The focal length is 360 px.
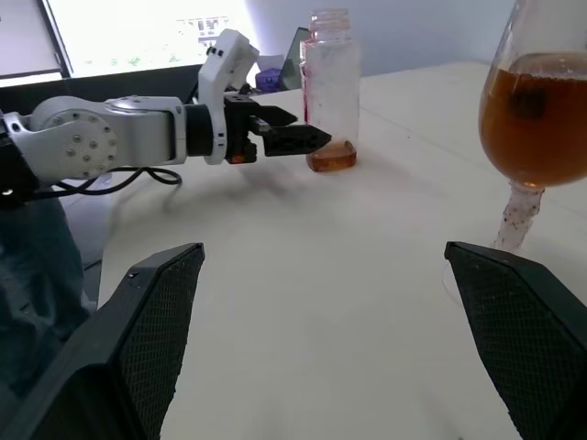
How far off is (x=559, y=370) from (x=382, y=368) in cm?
14.9

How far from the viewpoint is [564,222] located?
0.978 ft

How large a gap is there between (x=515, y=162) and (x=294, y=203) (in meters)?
0.20

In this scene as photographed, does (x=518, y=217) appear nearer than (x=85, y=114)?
Yes

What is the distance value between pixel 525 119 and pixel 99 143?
284 mm

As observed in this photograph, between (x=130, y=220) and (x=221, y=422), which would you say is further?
(x=130, y=220)

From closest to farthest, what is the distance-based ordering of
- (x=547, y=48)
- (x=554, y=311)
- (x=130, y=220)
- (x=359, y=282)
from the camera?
(x=554, y=311) < (x=547, y=48) < (x=359, y=282) < (x=130, y=220)

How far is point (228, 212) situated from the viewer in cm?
34.6

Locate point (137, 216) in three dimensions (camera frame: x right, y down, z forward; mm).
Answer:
(-148, -5, 350)

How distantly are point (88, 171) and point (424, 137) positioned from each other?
38.4cm

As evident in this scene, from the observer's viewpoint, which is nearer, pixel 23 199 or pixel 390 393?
pixel 390 393

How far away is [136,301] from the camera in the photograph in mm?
67

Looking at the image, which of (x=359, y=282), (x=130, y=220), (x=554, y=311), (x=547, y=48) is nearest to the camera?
(x=554, y=311)

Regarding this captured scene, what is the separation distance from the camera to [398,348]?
0.21 metres

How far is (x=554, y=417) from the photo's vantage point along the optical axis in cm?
6.3

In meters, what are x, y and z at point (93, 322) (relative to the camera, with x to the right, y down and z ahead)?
(-0.035, 0.018, 0.063)

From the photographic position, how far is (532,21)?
6.11 inches

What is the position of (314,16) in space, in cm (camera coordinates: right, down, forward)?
(2.3, -19.5, 33.9)

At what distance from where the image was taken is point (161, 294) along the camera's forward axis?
74 millimetres

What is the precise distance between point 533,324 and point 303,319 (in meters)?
0.17

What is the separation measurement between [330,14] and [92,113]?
0.739 feet

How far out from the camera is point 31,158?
0.885ft

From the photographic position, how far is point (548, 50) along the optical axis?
0.15 metres
